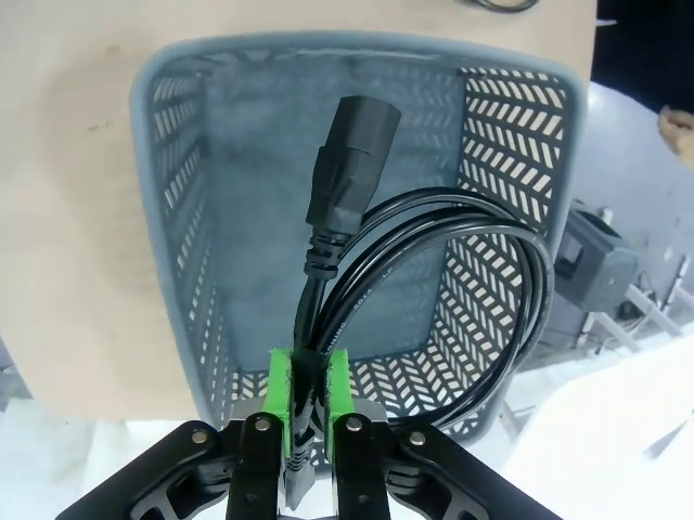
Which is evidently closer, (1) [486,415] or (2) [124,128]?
(2) [124,128]

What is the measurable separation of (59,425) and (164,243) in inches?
67.04

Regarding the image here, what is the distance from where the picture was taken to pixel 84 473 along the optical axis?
3.708ft

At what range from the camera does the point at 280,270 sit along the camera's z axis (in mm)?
324

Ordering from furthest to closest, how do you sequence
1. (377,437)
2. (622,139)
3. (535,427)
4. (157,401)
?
(622,139) > (535,427) > (157,401) > (377,437)

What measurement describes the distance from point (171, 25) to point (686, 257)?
106.66 inches

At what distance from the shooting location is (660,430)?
3.037ft

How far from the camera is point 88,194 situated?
0.256m

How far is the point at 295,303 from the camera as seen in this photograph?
0.344m

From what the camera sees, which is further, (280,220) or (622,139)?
(622,139)

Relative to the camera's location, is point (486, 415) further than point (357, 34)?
Yes

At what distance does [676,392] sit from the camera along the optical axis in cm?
79.1

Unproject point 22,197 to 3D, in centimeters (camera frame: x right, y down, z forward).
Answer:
(-26.3, -5.9, 23.9)

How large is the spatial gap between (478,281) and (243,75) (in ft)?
0.765

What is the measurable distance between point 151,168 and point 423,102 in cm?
20.9

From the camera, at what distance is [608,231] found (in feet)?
3.954

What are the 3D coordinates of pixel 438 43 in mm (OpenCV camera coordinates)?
(39, -97, 146)

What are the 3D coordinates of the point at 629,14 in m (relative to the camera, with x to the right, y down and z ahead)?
(0.519, -0.471, 0.473)

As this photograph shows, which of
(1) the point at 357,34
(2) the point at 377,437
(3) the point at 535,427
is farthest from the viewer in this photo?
(3) the point at 535,427

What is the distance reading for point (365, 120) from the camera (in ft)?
0.397

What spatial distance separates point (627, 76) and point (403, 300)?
609 mm

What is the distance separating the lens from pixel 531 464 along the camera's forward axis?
26.45 inches

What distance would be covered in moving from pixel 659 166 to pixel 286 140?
1.961 meters
